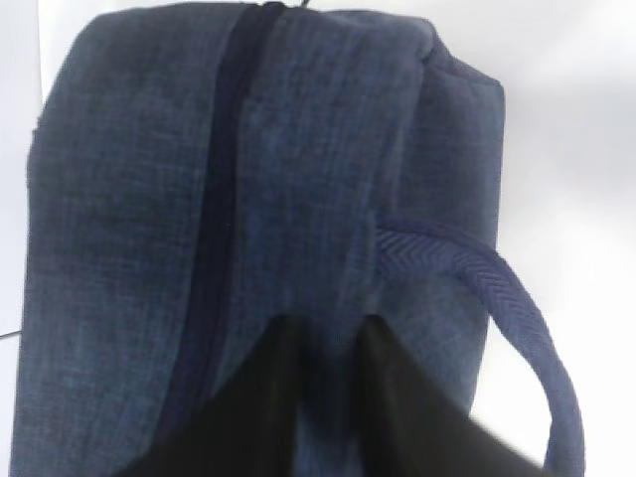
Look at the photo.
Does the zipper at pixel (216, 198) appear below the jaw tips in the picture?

no

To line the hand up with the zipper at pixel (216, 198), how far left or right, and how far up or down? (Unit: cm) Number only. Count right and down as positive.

(-2.7, -3.8)

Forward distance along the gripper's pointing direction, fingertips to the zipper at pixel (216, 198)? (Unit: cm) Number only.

0.8

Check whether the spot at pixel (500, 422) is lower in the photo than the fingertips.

yes

